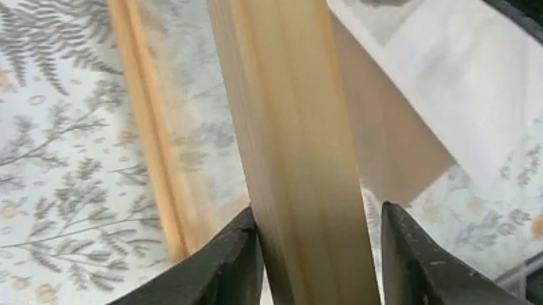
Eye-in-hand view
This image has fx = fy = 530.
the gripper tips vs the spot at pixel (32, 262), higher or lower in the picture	higher
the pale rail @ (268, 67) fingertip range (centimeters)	5.5
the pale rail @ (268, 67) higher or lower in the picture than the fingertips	higher
